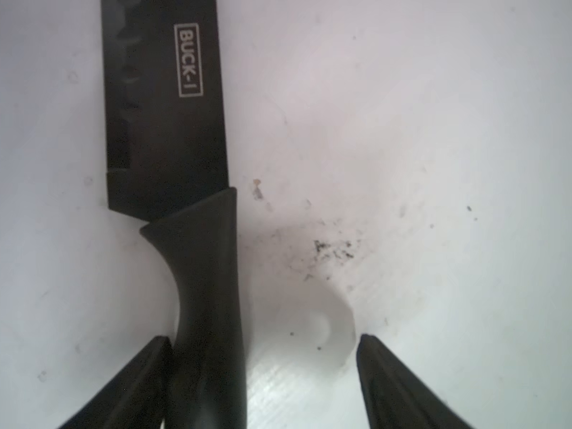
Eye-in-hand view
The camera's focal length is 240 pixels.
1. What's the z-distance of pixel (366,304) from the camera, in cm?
10.6 centimeters
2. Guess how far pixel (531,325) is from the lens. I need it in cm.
11.9 centimeters
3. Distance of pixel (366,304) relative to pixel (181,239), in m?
0.080 meters
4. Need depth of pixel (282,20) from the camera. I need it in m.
0.093 meters
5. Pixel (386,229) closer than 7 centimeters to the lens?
no
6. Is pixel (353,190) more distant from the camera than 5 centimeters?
yes
